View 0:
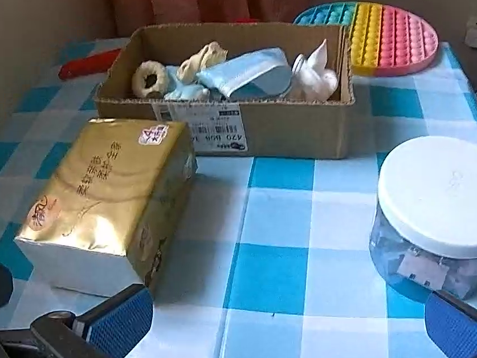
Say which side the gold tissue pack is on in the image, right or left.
left

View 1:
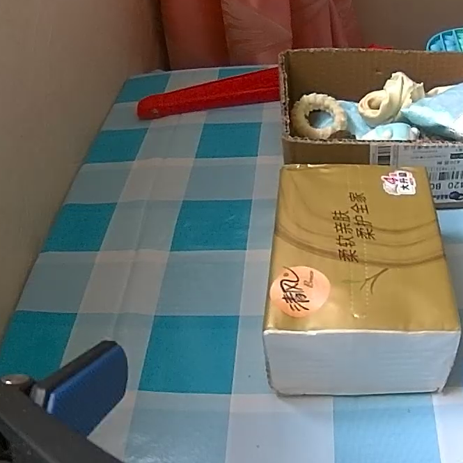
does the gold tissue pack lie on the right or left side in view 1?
right

